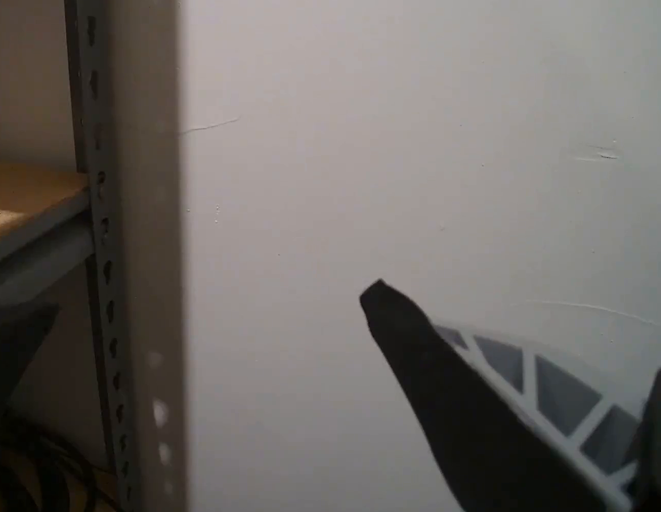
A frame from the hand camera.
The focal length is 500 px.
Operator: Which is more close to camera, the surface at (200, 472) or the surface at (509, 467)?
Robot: surface at (509, 467)
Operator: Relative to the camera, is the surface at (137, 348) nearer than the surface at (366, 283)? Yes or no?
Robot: no
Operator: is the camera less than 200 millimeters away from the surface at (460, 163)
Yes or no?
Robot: no
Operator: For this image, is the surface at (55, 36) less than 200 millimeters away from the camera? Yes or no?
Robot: no
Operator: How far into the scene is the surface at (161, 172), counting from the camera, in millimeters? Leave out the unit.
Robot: 372
